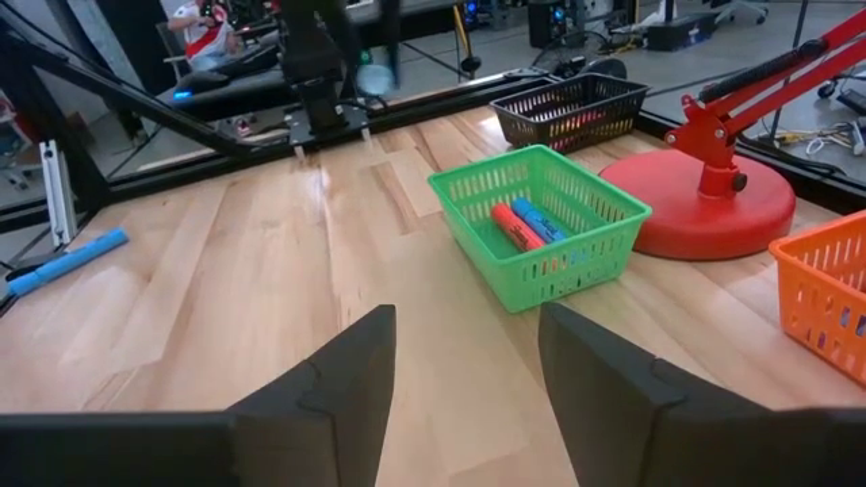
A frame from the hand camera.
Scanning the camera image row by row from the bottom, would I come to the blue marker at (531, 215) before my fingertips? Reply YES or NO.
NO

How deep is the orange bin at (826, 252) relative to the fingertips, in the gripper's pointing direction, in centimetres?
13.3

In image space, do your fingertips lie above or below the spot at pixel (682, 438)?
above

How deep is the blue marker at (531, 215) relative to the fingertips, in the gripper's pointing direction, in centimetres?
26.7

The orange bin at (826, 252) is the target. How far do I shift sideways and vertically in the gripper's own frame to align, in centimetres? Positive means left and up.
-21.4, -3.3

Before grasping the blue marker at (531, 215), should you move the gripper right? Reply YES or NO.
YES

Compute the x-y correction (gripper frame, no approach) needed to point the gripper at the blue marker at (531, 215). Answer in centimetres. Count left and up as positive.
-7.7, -5.2

